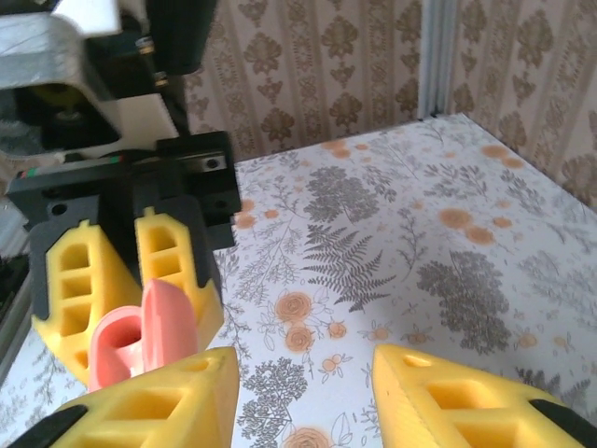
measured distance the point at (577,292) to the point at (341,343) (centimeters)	24.2
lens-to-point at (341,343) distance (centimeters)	35.9
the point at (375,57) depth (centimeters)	68.9
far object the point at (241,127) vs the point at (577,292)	point at (241,127)
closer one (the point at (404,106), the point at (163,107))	point at (163,107)
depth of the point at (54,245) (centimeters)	14.0
